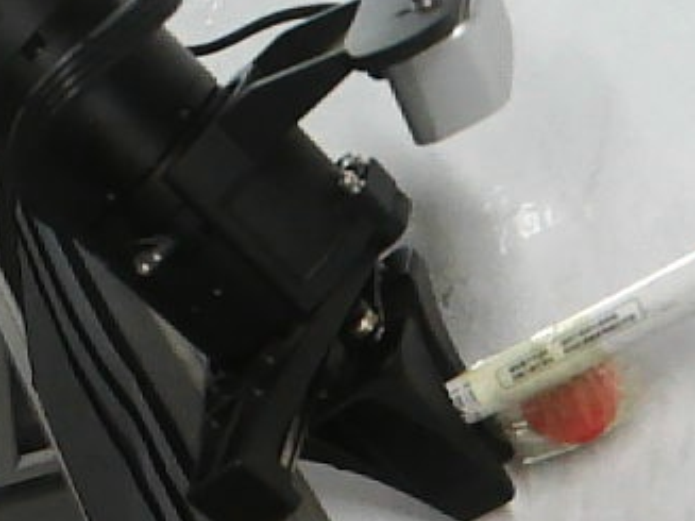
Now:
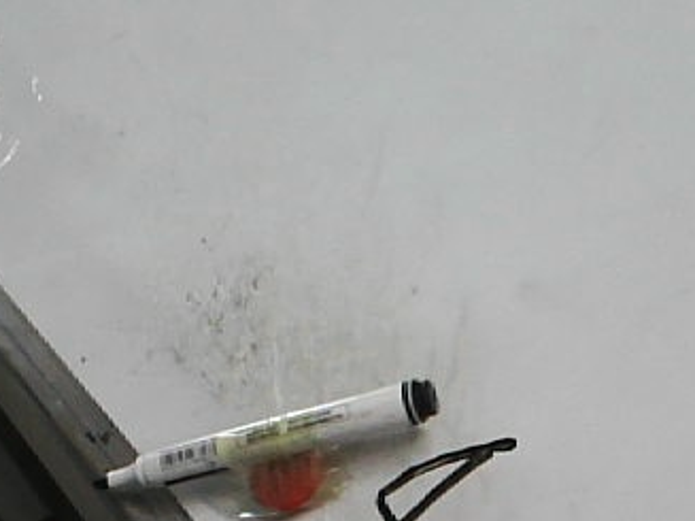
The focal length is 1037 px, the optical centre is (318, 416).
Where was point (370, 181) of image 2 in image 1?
[589, 168]
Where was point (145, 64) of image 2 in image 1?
out of view
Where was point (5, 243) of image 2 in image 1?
hidden
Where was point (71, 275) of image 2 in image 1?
hidden
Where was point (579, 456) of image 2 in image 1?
out of view
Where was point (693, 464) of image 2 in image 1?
out of view
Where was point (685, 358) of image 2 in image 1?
out of view
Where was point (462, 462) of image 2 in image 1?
out of view
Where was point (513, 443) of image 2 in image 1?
out of view
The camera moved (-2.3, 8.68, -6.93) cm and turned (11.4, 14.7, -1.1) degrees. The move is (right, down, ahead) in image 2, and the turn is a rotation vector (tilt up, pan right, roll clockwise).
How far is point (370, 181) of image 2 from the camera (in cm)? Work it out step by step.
Same point in image 1: (589, 168)
Lens distortion: small
With the camera's turn undone = (589, 168) rotated by (-11.4, -14.7, 1.1) degrees = (315, 387)
Shift in y = 387 - 181 = 206 px
Pixels from centre = 387 - 416 = -29 px
Depth = (focal length * move down - pixels from centre * move ahead) / shift = (1037 * 8.68 - (-29) * (-6.93)) / 206 = (9001.16 - 200.97) / 206 = 8800.19 / 206 = 42.7 cm
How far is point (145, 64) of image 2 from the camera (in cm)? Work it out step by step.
Same point in image 1: out of view, so can't triangulate
Depth by eye ~ 51.5 cm
